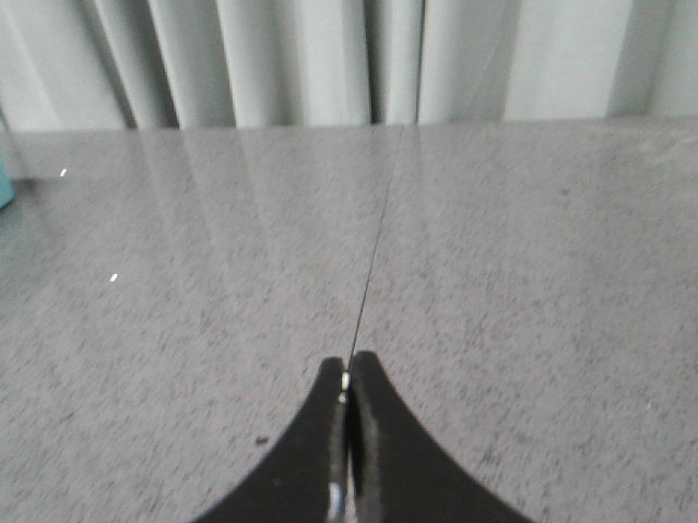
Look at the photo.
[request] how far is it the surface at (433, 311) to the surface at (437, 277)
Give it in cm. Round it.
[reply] 4 centimetres.
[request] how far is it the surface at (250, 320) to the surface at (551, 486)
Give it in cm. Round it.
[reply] 22 centimetres.
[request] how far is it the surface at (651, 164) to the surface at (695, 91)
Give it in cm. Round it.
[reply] 17 centimetres.
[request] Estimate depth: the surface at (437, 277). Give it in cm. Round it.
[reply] 42 centimetres.
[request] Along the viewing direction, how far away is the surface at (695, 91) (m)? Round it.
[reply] 0.63 metres.
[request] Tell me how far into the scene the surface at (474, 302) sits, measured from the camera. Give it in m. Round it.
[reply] 0.39 metres.
